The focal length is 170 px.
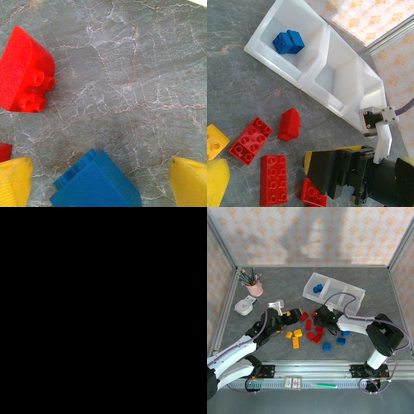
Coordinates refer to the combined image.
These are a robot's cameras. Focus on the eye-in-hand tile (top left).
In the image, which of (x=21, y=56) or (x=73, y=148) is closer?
(x=21, y=56)

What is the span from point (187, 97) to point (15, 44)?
0.366ft

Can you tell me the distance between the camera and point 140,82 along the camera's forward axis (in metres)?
0.116

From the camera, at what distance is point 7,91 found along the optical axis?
9.4 cm

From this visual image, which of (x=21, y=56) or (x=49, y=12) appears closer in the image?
(x=21, y=56)

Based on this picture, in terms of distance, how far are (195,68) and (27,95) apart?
10.8cm

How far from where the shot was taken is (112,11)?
123 mm

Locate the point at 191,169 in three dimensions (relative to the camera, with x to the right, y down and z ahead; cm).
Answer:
(3.9, 2.9, 7.6)

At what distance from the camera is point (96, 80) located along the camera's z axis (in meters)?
0.120

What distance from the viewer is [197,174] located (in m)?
0.071

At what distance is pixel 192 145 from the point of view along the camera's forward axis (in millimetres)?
108

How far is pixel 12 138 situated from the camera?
0.125 meters

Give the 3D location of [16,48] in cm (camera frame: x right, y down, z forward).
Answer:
(-5.0, -3.2, 9.6)

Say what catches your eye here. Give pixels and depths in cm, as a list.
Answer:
- blue lego (105, 188): 8.2 cm

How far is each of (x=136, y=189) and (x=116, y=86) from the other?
0.228 ft

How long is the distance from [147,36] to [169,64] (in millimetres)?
25

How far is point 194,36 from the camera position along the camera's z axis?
0.371ft

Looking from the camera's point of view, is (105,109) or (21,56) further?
(105,109)
